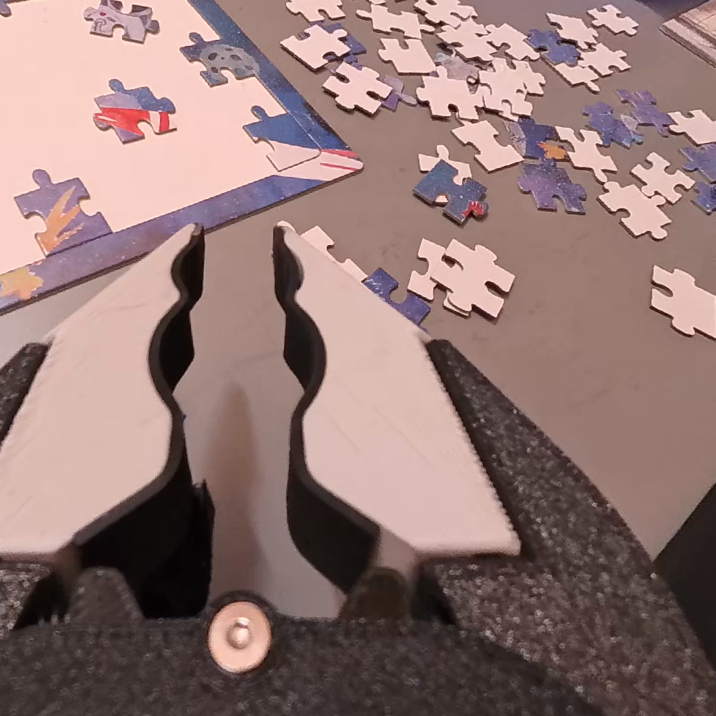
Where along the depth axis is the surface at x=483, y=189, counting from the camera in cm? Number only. 27.6
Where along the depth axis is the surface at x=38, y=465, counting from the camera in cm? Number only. 6.7
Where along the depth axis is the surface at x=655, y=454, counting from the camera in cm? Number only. 24.2
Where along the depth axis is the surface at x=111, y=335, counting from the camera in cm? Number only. 8.8
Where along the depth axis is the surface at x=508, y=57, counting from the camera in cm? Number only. 34.8
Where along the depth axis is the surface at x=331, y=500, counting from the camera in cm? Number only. 7.3
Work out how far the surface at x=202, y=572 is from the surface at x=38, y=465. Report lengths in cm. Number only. 10.4
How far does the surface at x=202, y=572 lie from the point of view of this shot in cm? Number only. 16.1
